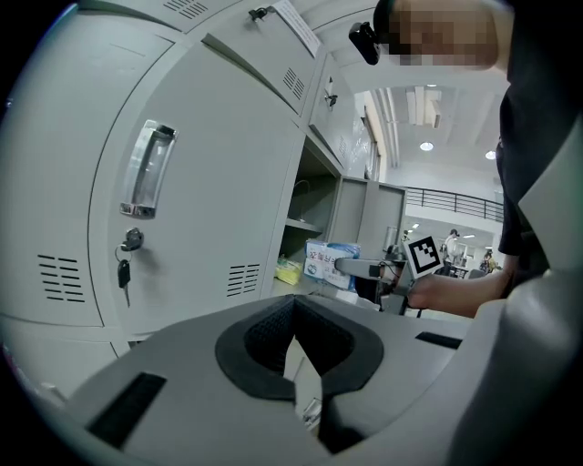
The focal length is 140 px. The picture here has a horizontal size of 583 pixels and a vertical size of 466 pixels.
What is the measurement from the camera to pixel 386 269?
0.21 m

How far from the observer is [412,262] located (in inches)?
7.07

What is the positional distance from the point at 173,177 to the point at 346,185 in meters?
0.52

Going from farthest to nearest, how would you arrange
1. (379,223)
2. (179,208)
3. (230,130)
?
(379,223) → (230,130) → (179,208)

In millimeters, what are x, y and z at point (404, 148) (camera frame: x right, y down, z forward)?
(4267, -3107, 3885)

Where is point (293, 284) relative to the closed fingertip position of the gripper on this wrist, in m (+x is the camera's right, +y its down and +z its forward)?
(-0.003, 0.129, 0.337)

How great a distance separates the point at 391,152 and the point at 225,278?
6.40m

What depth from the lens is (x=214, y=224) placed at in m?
0.18

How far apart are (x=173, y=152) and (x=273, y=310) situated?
0.651 ft

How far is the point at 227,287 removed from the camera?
22.0 cm

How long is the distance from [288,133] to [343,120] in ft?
1.15

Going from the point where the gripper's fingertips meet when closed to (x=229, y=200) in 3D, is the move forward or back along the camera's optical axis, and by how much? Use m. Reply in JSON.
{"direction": "forward", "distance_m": 0.087}

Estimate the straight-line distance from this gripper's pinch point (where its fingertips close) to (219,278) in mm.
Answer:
162

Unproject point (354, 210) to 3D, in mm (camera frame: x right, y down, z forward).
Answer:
(232, -74, 481)

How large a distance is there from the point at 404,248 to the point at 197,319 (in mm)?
274

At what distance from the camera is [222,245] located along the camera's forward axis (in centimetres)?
20.2

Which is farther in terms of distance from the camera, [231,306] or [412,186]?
[412,186]

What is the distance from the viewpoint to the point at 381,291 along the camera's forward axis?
0.743ft

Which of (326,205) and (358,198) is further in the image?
(326,205)

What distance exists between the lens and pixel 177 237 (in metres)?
0.15

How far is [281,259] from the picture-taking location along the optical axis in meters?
0.52

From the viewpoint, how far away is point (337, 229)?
50.3 cm

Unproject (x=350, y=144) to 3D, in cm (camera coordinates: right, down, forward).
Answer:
(25.3, -37.8, 51.7)

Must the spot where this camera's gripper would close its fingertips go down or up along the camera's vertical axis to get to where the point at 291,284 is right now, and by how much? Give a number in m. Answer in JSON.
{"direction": "down", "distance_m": 0.129}

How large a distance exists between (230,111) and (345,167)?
47.5 cm

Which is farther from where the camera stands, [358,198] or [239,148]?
[358,198]

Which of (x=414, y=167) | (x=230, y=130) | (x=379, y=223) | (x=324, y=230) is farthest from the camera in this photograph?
(x=414, y=167)
